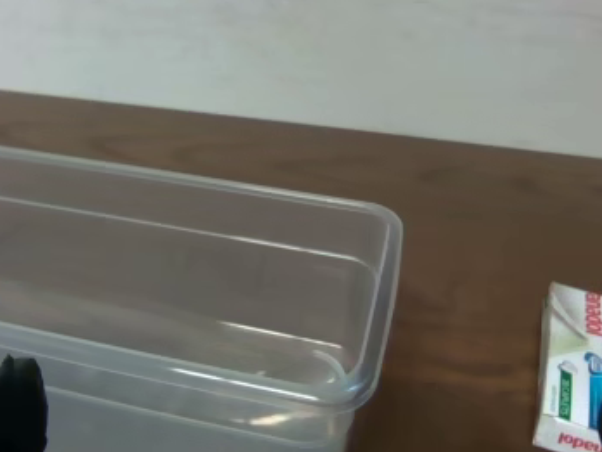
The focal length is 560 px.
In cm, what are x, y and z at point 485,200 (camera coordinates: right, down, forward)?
(16.6, -2.3, 49.9)

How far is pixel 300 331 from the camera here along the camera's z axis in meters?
0.346

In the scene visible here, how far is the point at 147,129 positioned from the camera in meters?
0.607

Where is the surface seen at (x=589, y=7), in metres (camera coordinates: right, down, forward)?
(0.270, -0.204, 0.506)

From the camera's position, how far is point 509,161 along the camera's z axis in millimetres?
567

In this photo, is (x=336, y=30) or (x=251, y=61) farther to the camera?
(x=251, y=61)

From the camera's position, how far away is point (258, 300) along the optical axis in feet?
1.122

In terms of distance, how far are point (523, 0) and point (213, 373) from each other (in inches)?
18.80

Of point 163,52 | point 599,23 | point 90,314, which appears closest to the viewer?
point 90,314

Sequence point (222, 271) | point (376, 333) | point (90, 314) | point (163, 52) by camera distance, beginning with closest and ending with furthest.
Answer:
point (376, 333) < point (222, 271) < point (90, 314) < point (163, 52)

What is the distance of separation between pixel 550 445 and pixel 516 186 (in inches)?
11.73

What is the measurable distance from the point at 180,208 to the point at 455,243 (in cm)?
22.7

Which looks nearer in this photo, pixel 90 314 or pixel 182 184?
pixel 182 184

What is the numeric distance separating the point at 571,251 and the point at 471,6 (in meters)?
0.256

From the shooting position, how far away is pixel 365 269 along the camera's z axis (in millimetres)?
305

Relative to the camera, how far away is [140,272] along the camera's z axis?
355 mm

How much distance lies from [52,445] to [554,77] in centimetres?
52.6

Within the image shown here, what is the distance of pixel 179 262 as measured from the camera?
343 millimetres

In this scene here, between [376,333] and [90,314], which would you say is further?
[90,314]

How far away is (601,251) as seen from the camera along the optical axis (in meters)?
0.436

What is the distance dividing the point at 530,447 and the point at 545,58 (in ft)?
1.299

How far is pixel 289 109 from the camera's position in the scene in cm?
62.7

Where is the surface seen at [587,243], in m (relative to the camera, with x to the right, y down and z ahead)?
(0.233, 0.014, 0.447)
